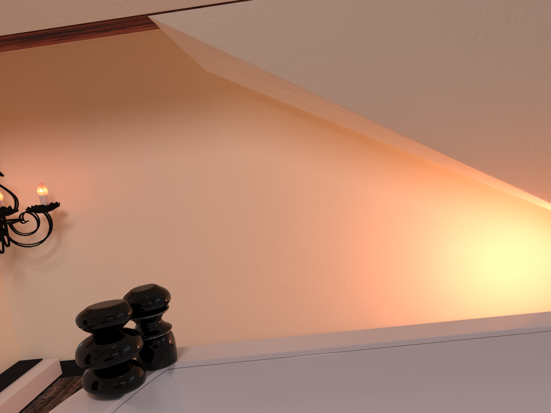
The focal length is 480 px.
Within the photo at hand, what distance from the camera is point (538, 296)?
2695 mm

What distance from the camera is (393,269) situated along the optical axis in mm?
2714

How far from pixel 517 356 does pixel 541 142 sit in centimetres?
82

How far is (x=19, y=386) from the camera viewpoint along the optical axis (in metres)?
2.54

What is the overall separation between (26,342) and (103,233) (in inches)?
34.0

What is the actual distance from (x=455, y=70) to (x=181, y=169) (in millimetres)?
1655

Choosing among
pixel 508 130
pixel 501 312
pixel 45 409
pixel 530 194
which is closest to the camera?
pixel 508 130

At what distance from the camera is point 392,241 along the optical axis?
268 cm

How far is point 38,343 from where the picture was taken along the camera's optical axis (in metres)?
2.92

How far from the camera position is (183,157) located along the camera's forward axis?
8.77ft

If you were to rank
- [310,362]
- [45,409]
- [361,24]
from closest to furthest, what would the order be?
1. [310,362]
2. [361,24]
3. [45,409]

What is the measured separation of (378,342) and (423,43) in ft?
2.79

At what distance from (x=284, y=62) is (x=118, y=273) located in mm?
1864

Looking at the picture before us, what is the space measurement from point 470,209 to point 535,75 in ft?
4.17

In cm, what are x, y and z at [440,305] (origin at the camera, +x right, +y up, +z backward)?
(95, -46, -274)

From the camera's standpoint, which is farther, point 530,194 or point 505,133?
point 530,194

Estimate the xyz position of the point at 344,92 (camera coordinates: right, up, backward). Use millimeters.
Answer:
(213, 410, -1471)

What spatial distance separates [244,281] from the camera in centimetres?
277

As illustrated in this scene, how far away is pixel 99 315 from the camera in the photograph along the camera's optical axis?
1.03m

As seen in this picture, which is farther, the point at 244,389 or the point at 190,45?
the point at 190,45

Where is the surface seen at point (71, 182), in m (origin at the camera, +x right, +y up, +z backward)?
(-1.17, 0.25, -2.73)

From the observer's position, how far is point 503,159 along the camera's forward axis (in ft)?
5.51

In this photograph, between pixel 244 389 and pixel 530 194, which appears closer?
pixel 244 389
